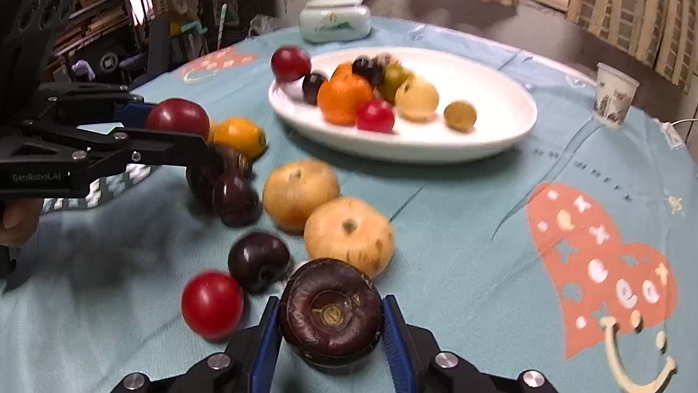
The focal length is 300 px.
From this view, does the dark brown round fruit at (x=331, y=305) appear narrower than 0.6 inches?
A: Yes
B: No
B: No
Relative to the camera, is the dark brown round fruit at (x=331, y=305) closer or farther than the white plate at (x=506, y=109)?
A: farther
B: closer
B: closer
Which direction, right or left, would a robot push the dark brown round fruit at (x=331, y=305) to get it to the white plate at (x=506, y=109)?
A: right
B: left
A: right
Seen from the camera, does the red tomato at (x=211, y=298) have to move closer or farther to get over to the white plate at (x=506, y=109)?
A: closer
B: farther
B: farther
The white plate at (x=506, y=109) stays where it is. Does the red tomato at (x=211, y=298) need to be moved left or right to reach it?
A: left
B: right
B: right
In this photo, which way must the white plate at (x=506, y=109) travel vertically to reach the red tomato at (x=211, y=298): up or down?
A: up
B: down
B: down
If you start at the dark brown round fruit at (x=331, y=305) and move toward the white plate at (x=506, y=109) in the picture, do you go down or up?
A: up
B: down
A: up
